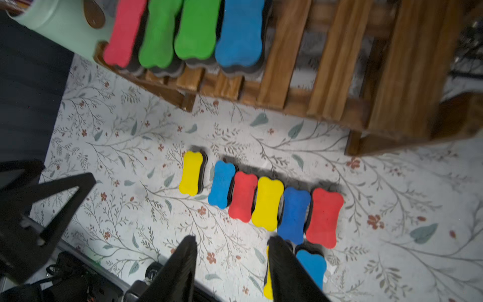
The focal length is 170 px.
Along the line the hand is pointing, how far ahead of the fingertips does the blue eraser at (239, 33) lie? Measure in millimeters. No need to be exact. Return JSON.
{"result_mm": 93}
The blue eraser at (239, 33) — how much sideways and how much up or down to line up? Measure in millimeters. No need to be exact. Return JSON. Count left and up as positive.
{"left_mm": -3, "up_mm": 104}
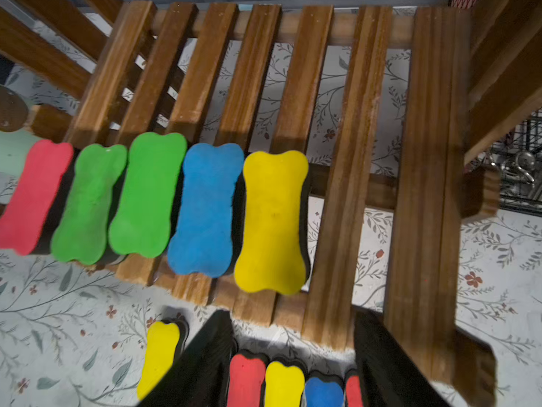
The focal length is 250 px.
Along the line the hand is pointing, how far ahead of the fingertips does the yellow eraser lie? Measure in millimeters. No need to be exact. Return JSON.
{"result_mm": 47}
The yellow eraser — how much sideways and how much up or down to line up? Measure in millimeters. No need to be exact. Return JSON. Positive means left and up.
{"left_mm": 12, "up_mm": 11}
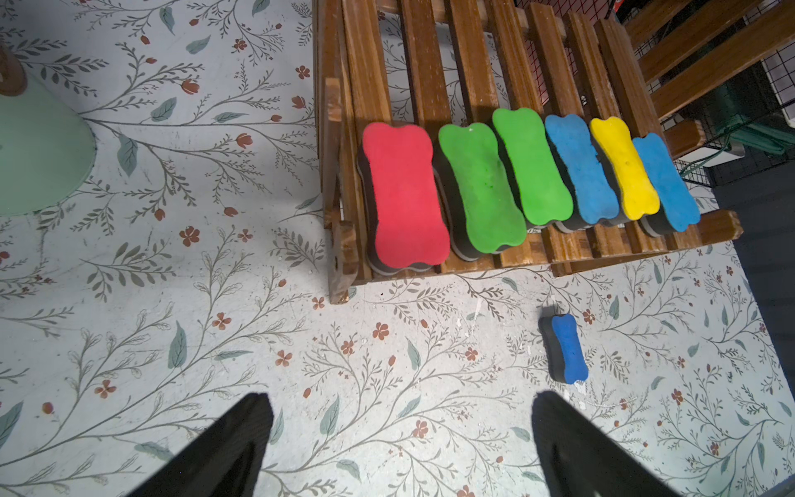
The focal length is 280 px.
Along the line the hand is pointing, how far ahead of the fingertips does the red eraser lie? Measure in millimeters. No need to be exact. Return JSON.
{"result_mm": 64}
The red eraser — how much sideways and how much up or down to line up? Measure in millimeters. No need to be exact. Return JSON. Use signs: + is left and up.
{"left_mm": -4, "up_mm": 47}
